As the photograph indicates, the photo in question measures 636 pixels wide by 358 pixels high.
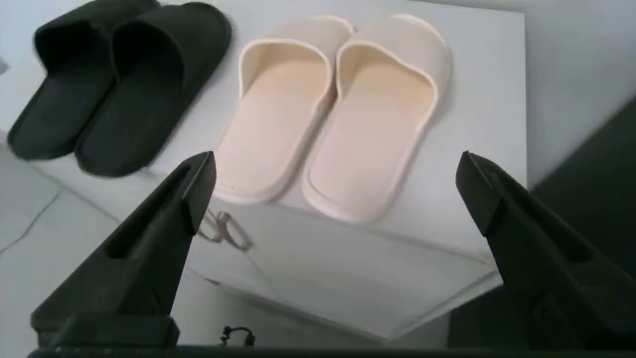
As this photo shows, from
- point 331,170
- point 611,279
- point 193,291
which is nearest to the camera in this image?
point 611,279

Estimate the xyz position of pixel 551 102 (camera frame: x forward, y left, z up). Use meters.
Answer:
(0.518, -0.379, 0.121)

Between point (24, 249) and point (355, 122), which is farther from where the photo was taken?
point (24, 249)

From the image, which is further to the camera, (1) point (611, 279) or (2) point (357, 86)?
(2) point (357, 86)

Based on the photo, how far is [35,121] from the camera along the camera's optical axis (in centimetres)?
34.2

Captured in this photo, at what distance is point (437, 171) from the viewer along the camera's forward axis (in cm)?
32.3

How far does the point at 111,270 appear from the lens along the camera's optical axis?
0.071m

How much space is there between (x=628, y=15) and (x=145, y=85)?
1.921 ft

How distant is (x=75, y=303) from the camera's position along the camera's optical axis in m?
0.063

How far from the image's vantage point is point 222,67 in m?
0.396

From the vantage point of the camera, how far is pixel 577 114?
52.2 centimetres

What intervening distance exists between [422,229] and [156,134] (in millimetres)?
280

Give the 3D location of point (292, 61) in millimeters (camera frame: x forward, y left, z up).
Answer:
(369, 27, 133)

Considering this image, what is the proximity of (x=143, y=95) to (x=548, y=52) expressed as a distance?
0.536m

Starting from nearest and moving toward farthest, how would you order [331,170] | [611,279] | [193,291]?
[611,279]
[331,170]
[193,291]

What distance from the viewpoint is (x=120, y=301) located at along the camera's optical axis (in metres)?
0.064

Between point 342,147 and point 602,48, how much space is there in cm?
40.3

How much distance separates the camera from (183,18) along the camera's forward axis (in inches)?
14.20

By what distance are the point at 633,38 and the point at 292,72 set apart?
0.445 m

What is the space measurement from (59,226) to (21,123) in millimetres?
1135

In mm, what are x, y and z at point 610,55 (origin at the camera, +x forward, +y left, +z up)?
(439, -402, 167)

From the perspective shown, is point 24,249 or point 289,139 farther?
point 24,249

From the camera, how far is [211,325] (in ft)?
3.421
